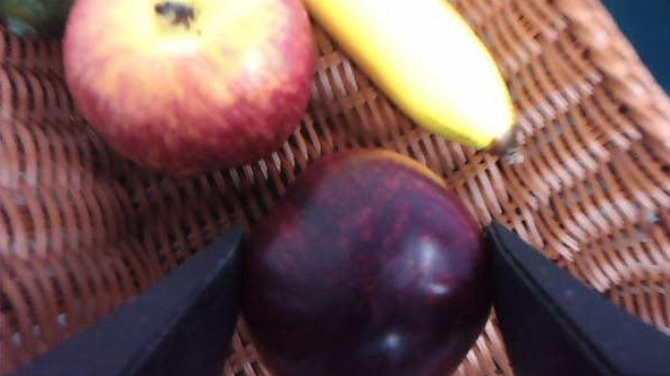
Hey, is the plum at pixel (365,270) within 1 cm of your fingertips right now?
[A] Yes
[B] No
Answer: [B]
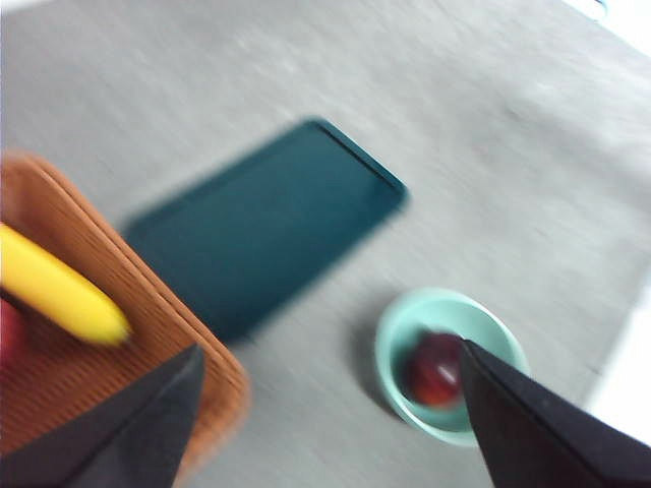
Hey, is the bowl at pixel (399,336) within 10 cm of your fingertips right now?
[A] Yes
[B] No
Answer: [B]
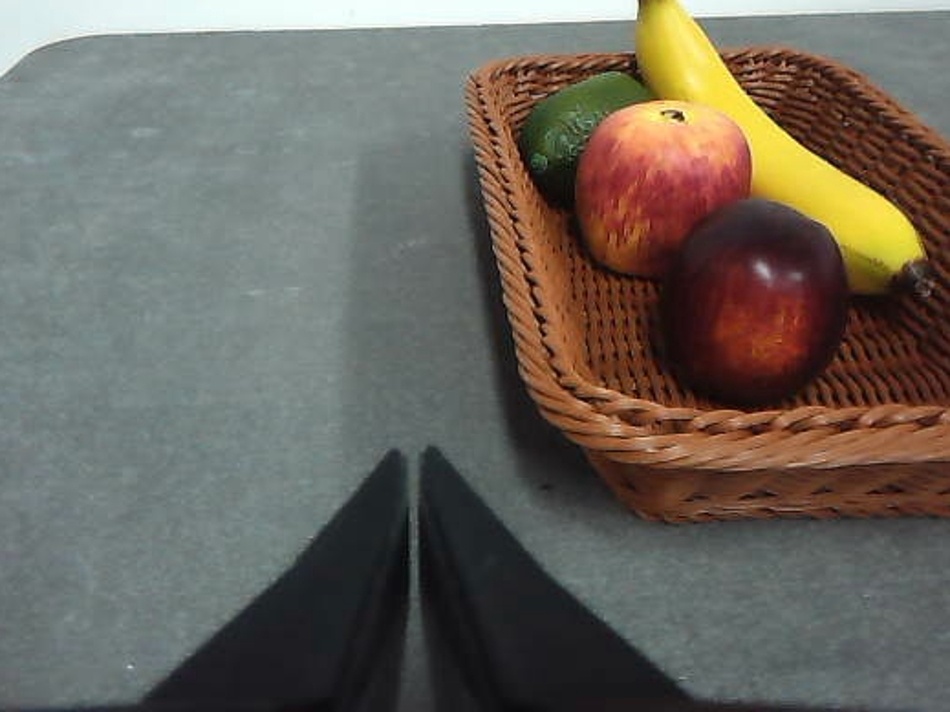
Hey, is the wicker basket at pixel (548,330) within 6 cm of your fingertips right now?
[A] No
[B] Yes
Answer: [A]
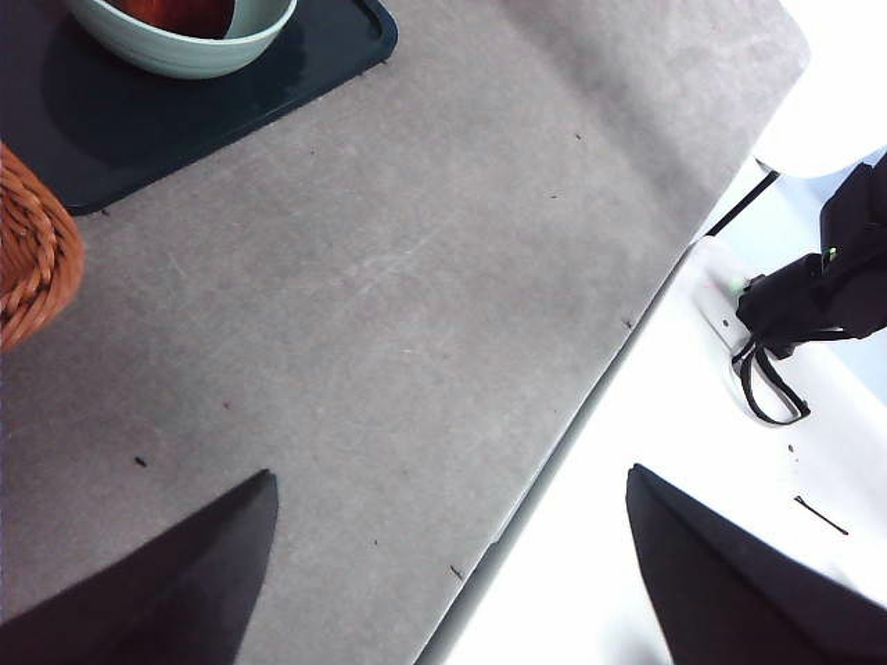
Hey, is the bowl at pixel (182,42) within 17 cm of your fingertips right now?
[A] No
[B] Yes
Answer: [A]
